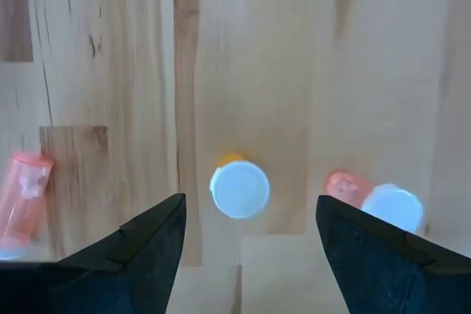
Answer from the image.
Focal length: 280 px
Operator: How far ahead along the tool axis is the upright orange bottle located at (240, 188) from the TCP? Give it in inches. Roughly is fine. Number only.
Robot: 1
Operator: Is the pink bottle located at (15, 205) still farther away than 4 inches along the line the tool tip is pointing? Answer yes or no.
Robot: no
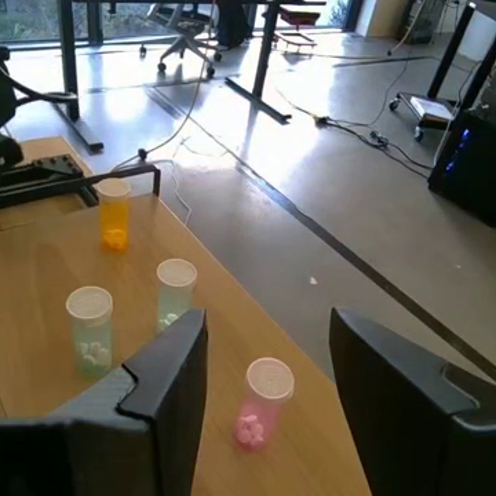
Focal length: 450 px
Operator: How far ahead along the tool axis is the pink bottle located at (263, 400) from the TCP? Give it in inches. Roughly is fine. Number only.
Robot: 4
